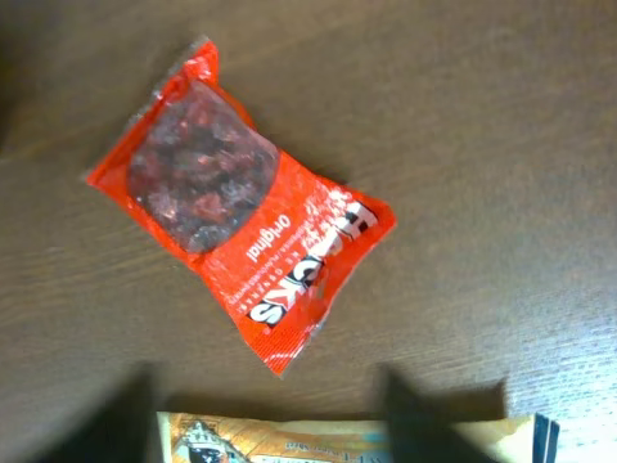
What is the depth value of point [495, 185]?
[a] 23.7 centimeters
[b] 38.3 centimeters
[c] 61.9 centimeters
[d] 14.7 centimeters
a
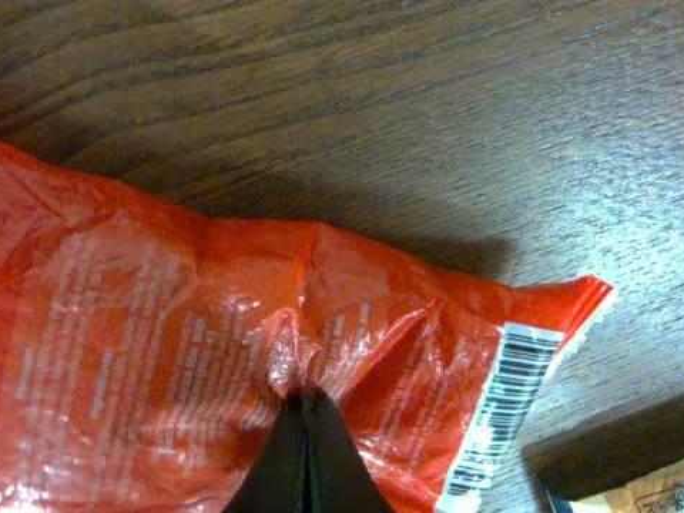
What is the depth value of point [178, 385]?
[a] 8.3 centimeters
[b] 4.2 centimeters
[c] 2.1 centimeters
a
